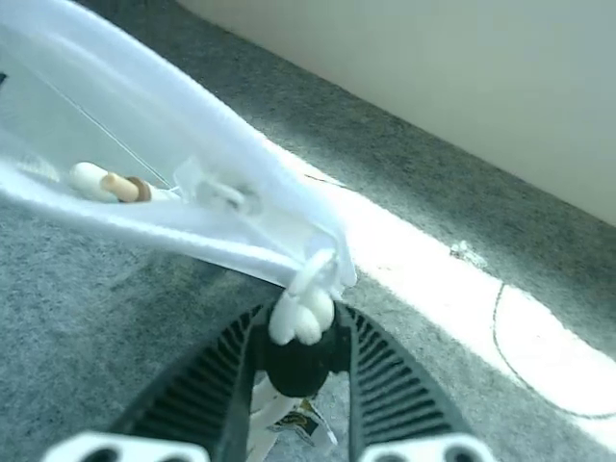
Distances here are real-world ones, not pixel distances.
A straight line from the spot at [62, 366] to the spot at [116, 330] would be 3.2 centimetres long.
A straight line from the spot at [81, 422] to the spot at [404, 395] would be 19.5 centimetres long.
A straight line from the spot at [38, 384] to the spot at [585, 333] would be 33.5 centimetres long.
The distance from the camera to the spot at [585, 333] is 29.6 centimetres.
The spot at [490, 378] sits 26.3 centimetres from the camera.
The z-distance from the camera to the spot at [62, 366] is 23.4 centimetres.
Judging by eye, the spot at [116, 330] is 25.2 centimetres from the camera.
